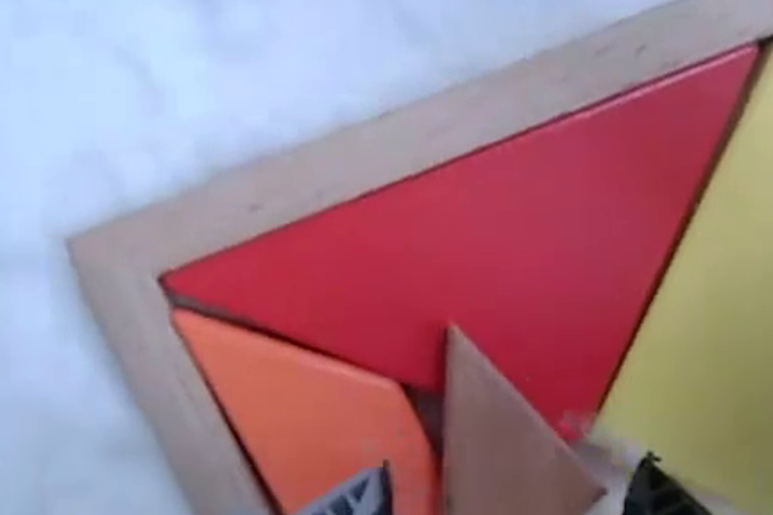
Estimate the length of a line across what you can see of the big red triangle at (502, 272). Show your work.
Actual span ≈ 4.6 cm
Edge pixels: (457, 158), (566, 435)
Apparent span = √((566 - 457)² + (435 - 158)²) = 298 px
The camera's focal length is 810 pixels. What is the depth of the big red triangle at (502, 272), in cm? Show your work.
Distance from the camera = focal length · actual span / apparent span = 810 · 4.6 / 298 = 12.5 cm
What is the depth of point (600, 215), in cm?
12.4
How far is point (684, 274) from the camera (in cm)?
12.6
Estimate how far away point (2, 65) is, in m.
0.119
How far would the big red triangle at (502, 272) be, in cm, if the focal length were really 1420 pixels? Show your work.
Distance from the camera = focal length · actual span / apparent span = 1420 · 4.6 / 298 = 21.9 cm
